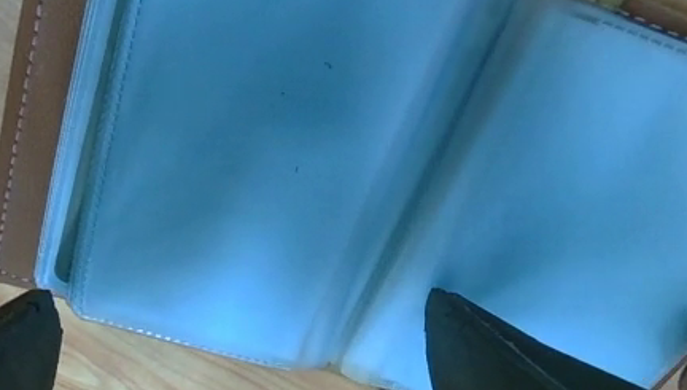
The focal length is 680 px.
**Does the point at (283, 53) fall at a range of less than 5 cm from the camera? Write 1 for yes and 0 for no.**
0

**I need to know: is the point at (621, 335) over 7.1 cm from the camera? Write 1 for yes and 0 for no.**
1

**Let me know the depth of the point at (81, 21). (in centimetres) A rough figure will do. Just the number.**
13

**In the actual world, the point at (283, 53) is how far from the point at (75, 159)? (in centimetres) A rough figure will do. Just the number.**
5

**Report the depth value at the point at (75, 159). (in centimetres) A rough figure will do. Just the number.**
13

